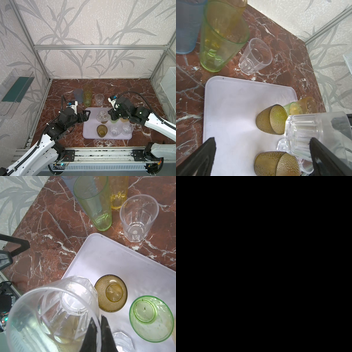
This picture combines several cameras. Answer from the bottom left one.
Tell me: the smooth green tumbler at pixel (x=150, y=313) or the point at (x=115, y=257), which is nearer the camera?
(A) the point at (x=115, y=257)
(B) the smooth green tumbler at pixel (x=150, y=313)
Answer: (B)
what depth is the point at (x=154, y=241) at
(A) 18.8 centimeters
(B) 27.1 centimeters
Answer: (B)
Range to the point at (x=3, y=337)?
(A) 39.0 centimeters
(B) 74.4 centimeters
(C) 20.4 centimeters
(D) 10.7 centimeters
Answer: (A)
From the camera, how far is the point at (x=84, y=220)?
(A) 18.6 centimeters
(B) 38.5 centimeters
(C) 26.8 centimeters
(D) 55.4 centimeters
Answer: (B)
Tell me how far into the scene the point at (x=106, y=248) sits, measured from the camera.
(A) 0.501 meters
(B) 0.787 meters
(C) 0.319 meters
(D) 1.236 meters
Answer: (C)
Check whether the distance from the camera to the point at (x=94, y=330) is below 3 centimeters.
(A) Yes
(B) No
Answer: (B)
